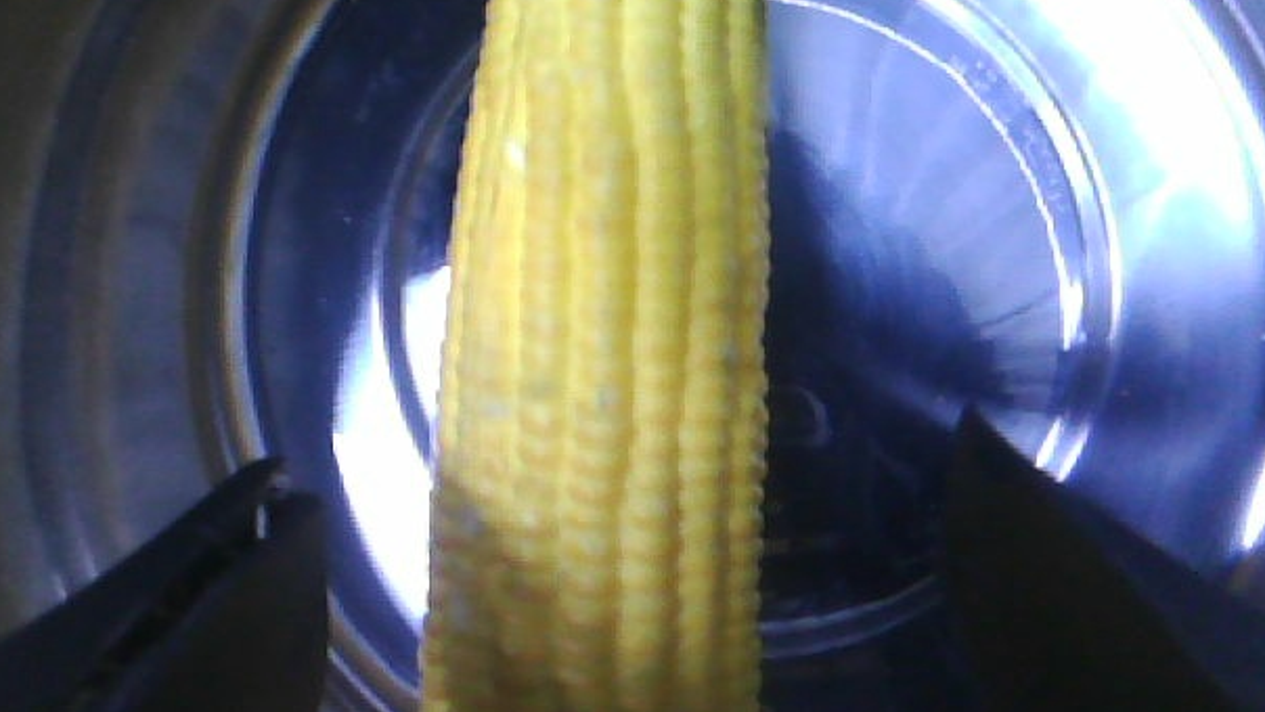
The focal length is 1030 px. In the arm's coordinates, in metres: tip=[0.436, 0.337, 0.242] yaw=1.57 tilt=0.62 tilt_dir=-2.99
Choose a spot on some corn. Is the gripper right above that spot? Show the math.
Corn: at (595, 646)
Where the gripper would land: (631, 528)
Error right in the picture ~ -0.005 m
Error up in the picture ~ -0.013 m
Picture right, in the arm's axes = (cos(yaw), sin(yaw)) = (cos(1.57), sin(1.57)) = (0.001, 1.000)
Picture up, in the arm's axes = (-sin(yaw), cos(yaw)) = (-1.000, 0.001)
Move = error right * picture right + error up * picture up = -0.005 * (0.001, 1.000) + (-0.013) * (-1.000, 0.001) = (0.013, -0.005) m
Goal = tip + move = (0.436, 0.337) + (0.013, -0.005) = (0.449, 0.332) m
Distance to move = sqrt(0.013**2 + (-0.005)**2) = 0.014 m
Lined up (within 0.02 m)? 0.014 < 0.02, so yes
